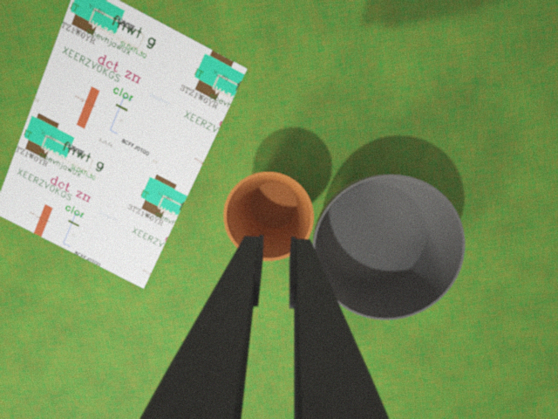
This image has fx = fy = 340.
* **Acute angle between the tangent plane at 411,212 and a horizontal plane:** 0 deg
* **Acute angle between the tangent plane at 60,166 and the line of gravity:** 90 deg
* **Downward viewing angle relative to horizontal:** 80 deg
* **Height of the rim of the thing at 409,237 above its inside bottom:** 0.063 metres
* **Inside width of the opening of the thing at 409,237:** 0.145 metres
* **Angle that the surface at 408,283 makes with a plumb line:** 19 deg
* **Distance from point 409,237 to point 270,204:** 0.167 metres
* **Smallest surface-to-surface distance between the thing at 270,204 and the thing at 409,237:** 0.006 metres
